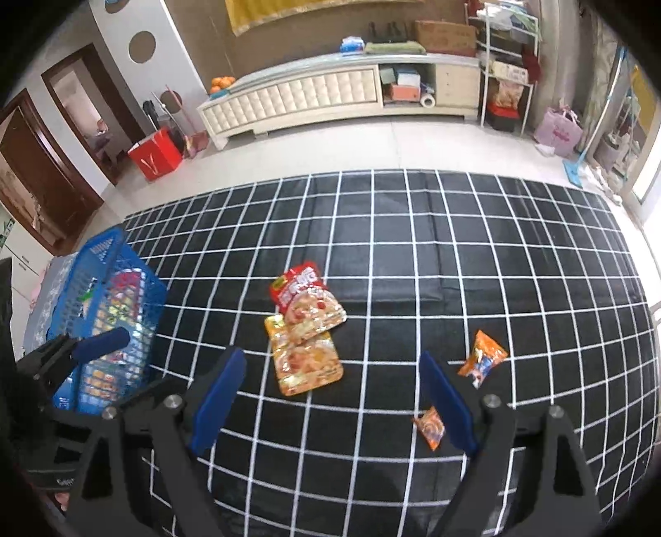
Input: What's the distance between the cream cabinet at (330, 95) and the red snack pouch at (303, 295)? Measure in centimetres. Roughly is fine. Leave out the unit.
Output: 139
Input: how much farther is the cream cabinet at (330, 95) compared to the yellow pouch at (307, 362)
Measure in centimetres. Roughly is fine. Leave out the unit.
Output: 92
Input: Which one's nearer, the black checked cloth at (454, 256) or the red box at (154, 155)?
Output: black checked cloth
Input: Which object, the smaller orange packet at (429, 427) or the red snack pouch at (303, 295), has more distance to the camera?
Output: red snack pouch
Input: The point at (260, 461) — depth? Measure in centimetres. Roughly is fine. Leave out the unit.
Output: 20
